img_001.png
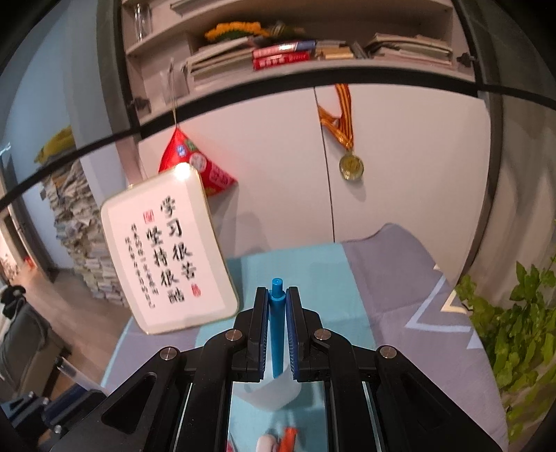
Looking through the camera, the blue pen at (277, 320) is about 12.8 centimeters away.
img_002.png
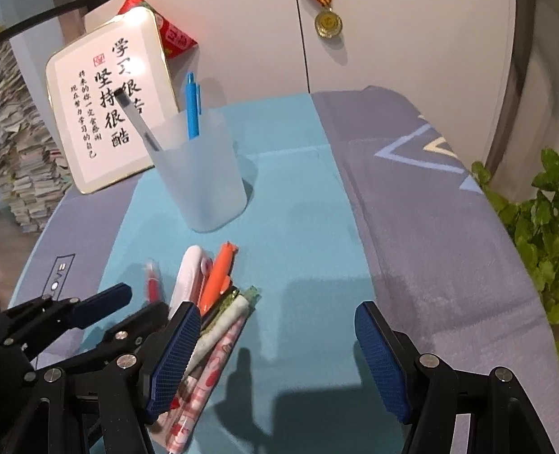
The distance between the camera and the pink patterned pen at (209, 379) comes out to 15.4 centimeters.
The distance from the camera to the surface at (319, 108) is 39.9 centimeters.
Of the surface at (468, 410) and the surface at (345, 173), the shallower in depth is the surface at (468, 410).
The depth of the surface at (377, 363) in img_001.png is 6.4 centimeters.
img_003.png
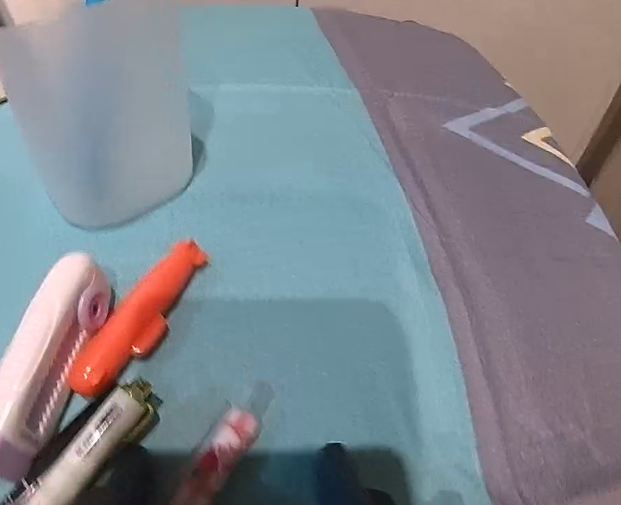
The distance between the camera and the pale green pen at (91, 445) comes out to 9.6 centimeters.
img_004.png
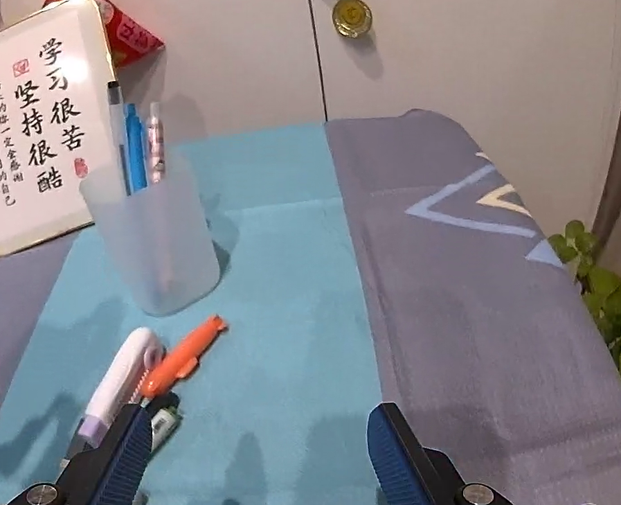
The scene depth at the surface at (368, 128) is 48.1 centimeters.
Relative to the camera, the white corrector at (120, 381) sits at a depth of 21.0 centimeters.
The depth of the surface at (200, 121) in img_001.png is 45.2 centimeters.
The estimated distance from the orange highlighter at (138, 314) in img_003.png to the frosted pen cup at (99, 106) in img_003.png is 7.3 centimeters.
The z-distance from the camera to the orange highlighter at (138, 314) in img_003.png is 13.0 centimeters.
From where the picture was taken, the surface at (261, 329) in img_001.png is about 8.8 centimeters away.
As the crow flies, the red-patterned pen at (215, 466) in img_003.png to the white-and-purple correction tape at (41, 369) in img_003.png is 5.9 centimeters.
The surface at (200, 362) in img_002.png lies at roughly 16.2 centimeters from the camera.
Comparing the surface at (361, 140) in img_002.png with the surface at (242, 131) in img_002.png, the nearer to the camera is the surface at (361, 140) in img_002.png.
